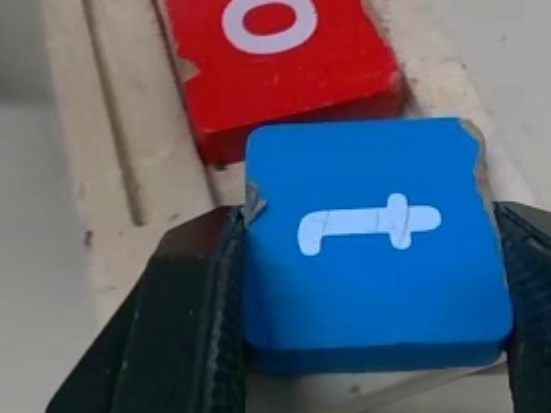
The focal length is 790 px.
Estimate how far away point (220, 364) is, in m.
0.069
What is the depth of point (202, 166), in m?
0.108
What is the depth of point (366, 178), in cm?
9.6
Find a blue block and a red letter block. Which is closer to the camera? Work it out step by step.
Blue block: pixel (374, 274), depth: about 8.8 cm
Red letter block: pixel (276, 38), depth: about 11.0 cm
Comparison: 8.8 < 11.0
Answer: blue block
